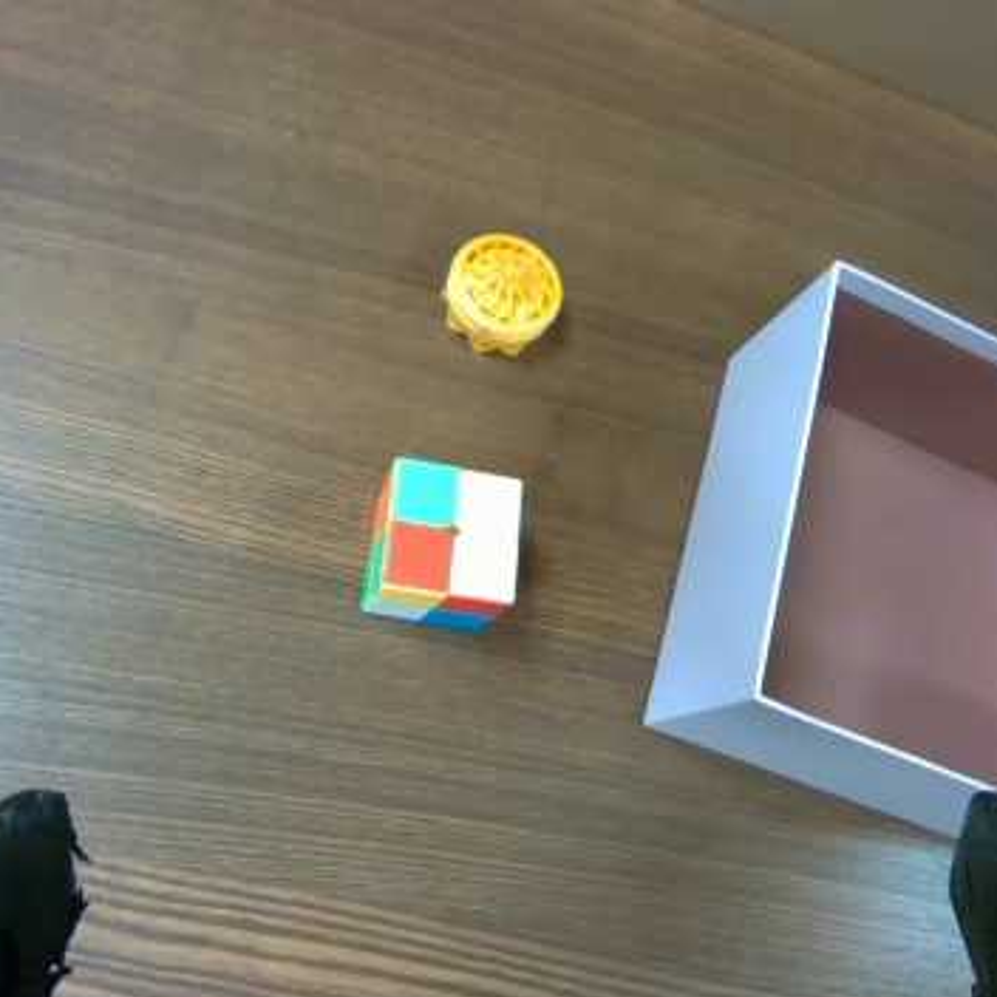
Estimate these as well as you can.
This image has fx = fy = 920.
A scan reads the image's pixels row by row starting from the top. Which does it reach first, the round yellow spoked toy or the multicoloured puzzle cube at pixel <446, 519>? the round yellow spoked toy
Moving your eyes upward from the bottom of the picture, which do you hit first: the multicoloured puzzle cube at pixel <446, 519> or the round yellow spoked toy? the multicoloured puzzle cube
